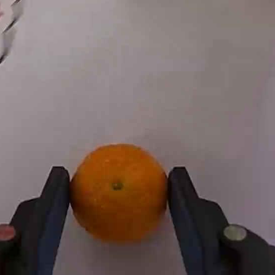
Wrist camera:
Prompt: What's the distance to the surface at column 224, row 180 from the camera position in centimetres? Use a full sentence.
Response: The image puts the surface at column 224, row 180 at a depth of 14.6 centimetres.

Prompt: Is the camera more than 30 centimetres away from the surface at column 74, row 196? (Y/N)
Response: N

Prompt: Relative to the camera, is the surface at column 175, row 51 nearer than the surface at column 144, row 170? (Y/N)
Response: N

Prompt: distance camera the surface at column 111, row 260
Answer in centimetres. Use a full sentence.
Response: The z-distance from the camera to the surface at column 111, row 260 is 13.8 centimetres.

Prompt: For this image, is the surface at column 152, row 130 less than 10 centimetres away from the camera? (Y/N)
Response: N

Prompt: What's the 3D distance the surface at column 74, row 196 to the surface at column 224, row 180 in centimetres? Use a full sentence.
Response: distance from the surface at column 74, row 196 to the surface at column 224, row 180 is roughly 7.4 centimetres

